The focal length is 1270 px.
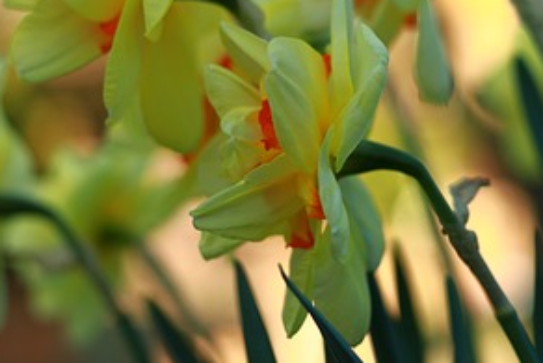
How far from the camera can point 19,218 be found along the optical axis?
0.60 meters

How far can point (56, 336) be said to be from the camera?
127 inches

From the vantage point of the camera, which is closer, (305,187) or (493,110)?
(305,187)

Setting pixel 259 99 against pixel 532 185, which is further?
pixel 532 185

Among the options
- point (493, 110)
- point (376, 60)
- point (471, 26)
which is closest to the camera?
point (376, 60)

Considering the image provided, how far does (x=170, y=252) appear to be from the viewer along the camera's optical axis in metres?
4.02

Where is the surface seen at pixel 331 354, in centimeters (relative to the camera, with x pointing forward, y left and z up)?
(34, -2, -5)

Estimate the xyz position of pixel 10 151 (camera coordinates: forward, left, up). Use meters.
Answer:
(0.55, 0.11, 0.01)

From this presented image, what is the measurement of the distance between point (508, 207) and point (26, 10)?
302cm

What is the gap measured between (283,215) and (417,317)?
15cm

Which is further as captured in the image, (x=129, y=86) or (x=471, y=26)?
(x=471, y=26)

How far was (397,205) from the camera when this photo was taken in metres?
0.65

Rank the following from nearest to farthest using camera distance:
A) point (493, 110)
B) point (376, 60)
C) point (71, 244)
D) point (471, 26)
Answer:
1. point (376, 60)
2. point (71, 244)
3. point (493, 110)
4. point (471, 26)

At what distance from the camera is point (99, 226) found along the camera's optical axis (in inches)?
23.5

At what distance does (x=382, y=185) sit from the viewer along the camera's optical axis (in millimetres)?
569

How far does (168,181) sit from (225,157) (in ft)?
0.70

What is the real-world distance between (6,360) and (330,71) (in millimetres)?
2879

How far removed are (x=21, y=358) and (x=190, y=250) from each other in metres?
1.00

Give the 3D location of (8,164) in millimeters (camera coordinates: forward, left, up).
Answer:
(552, 114, 7)

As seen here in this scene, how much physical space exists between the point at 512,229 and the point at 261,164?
3324mm

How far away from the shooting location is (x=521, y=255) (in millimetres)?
3731

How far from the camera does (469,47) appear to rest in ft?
13.0

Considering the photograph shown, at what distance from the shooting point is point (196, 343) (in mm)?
530
